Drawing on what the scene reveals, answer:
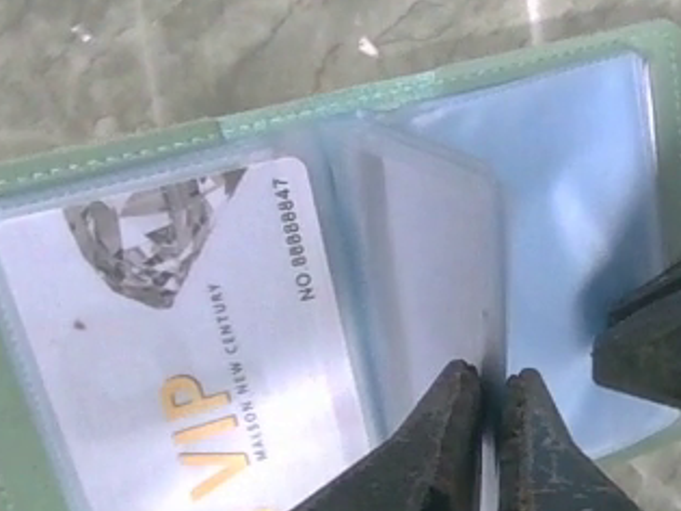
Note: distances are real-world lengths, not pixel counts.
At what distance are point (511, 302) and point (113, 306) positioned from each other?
82 millimetres

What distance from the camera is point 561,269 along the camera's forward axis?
0.675 ft

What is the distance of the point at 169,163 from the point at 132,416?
0.051 m

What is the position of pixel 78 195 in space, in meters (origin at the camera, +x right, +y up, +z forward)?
(-0.047, 0.011, 0.187)

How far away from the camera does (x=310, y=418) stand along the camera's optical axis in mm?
206

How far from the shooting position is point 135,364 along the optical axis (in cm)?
19.5

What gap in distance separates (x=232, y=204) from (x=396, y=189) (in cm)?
3.2

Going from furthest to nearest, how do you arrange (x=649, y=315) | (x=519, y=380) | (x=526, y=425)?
(x=649, y=315) → (x=519, y=380) → (x=526, y=425)

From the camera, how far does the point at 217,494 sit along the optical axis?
0.206m

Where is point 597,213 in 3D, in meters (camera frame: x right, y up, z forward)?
(0.058, 0.010, 0.205)

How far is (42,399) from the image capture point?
194mm

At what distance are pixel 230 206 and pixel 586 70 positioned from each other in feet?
0.269

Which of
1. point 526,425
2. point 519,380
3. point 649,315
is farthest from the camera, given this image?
point 649,315

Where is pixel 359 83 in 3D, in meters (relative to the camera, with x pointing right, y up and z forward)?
(0.005, 0.035, 0.193)

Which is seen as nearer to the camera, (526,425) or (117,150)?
(526,425)

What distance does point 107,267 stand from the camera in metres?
0.190

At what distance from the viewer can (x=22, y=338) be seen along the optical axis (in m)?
0.191

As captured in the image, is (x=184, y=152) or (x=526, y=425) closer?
(x=526, y=425)

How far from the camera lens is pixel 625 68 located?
20.3 cm

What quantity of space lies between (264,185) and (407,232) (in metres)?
0.030

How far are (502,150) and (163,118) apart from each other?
0.069m

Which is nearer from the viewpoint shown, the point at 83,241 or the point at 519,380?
the point at 519,380

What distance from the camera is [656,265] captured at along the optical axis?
0.211 metres
